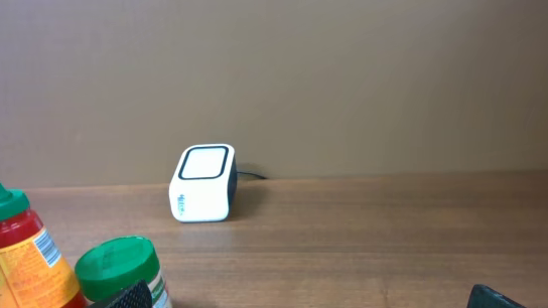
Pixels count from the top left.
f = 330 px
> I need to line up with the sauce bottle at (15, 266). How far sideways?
0.239 meters left.
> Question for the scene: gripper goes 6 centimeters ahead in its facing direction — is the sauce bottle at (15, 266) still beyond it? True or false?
True.
